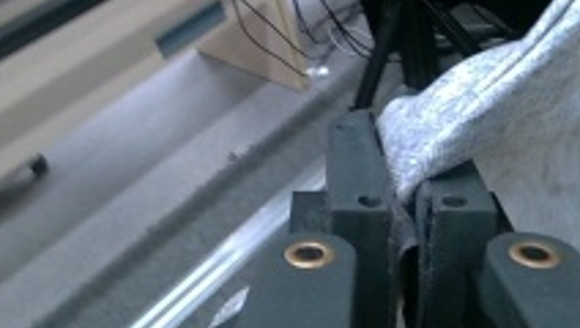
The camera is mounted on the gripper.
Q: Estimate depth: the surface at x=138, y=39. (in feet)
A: 4.7
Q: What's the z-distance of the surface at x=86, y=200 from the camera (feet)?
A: 5.6
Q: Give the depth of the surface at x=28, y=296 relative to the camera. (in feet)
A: 4.9
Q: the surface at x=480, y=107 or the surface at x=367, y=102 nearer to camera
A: surface at x=480, y=107
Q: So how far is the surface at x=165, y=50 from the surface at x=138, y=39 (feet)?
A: 0.3
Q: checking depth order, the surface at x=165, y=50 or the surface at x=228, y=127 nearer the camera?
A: surface at x=165, y=50
